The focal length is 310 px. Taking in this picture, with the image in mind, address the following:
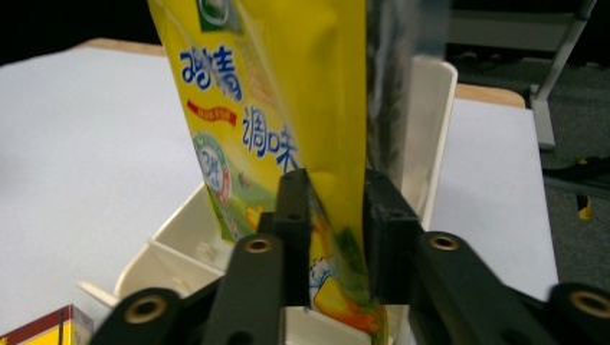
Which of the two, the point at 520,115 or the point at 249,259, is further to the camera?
the point at 520,115

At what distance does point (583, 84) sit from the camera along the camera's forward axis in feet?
5.336

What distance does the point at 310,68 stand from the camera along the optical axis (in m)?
0.059

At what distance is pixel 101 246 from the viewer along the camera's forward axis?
244mm

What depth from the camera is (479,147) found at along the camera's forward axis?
30.2 centimetres

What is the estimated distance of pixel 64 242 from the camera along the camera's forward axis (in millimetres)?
249

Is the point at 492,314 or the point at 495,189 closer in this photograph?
the point at 492,314

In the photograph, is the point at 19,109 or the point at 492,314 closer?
the point at 492,314

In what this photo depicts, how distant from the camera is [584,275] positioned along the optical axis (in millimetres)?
878

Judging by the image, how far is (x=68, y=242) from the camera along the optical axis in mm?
249

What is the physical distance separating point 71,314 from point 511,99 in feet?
1.579

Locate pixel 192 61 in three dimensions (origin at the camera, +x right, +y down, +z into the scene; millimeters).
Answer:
(-51, -51, 143)

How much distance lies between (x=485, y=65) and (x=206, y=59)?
6.902ft

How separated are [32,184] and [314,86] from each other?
1.171 feet

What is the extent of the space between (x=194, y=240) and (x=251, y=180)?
0.097 metres

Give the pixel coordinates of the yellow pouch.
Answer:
[288, 114]

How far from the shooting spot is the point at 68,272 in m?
0.229

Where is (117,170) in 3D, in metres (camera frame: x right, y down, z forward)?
(-0.187, -0.002, 0.311)
